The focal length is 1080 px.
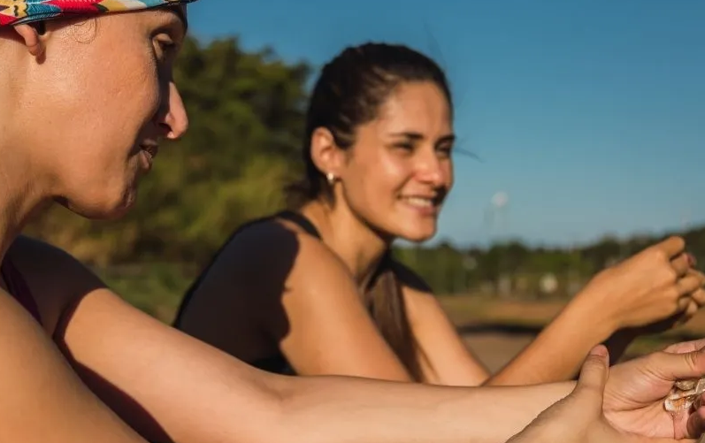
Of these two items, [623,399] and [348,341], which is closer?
[623,399]

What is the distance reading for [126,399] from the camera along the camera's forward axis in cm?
218

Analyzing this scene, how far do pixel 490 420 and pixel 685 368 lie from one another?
0.40m

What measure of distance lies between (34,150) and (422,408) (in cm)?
99

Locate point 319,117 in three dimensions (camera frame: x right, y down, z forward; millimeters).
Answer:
(-118, -376, 3865)

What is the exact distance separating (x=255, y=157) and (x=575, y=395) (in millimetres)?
28945

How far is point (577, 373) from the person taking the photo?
3.15 m

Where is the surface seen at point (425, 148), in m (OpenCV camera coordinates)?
(0.25, -0.25, 3.70)

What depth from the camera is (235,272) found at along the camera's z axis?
10.4 ft

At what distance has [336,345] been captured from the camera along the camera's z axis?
2.89m

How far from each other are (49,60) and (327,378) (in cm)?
98

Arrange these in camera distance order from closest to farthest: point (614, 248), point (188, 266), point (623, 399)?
1. point (623, 399)
2. point (188, 266)
3. point (614, 248)

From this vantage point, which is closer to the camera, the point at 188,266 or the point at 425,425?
the point at 425,425

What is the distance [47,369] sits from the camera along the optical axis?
136 cm

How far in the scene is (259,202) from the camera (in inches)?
1081

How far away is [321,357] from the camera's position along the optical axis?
293 centimetres

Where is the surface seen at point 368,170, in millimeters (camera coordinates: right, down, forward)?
(53, -174, 3653)

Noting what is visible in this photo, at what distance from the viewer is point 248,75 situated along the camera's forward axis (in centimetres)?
3583

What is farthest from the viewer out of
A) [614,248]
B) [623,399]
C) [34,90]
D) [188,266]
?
[614,248]

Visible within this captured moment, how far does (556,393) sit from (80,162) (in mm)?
1125

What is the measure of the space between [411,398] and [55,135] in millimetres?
977

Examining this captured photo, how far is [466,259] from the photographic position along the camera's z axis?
36.0 meters
